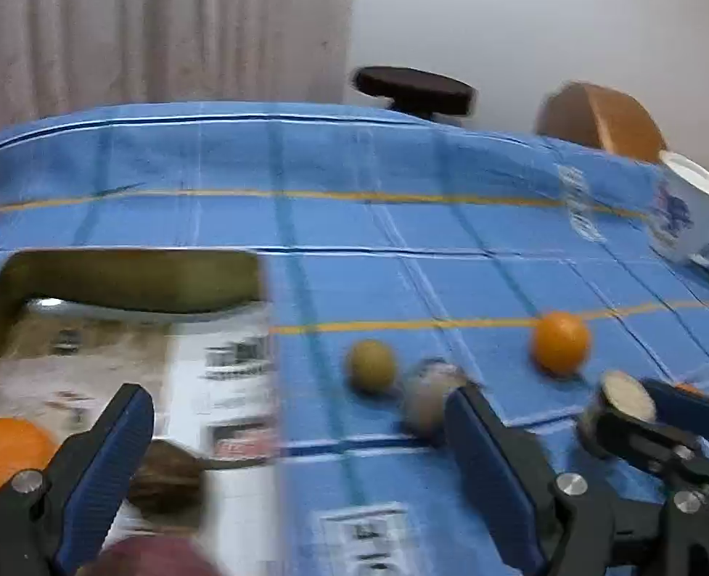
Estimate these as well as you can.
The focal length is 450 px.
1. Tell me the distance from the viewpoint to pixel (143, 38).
1055 mm.
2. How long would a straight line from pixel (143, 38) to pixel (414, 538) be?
1380 mm.
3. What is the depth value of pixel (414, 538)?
156 mm.
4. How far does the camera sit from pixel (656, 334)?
286 mm.
